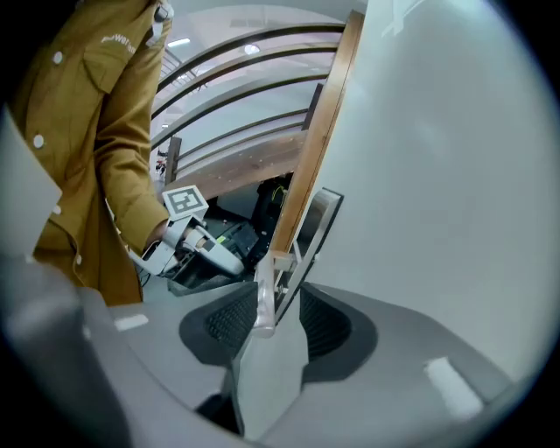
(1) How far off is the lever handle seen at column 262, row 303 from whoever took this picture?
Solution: It's roughly 133mm from the lens.
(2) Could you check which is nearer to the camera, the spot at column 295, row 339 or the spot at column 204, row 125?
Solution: The spot at column 295, row 339, it seems.
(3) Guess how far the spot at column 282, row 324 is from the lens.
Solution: 203mm or so.
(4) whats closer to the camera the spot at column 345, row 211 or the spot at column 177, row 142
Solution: Pretty sure it's the spot at column 345, row 211.
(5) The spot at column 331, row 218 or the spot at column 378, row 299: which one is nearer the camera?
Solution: The spot at column 378, row 299 is closer.
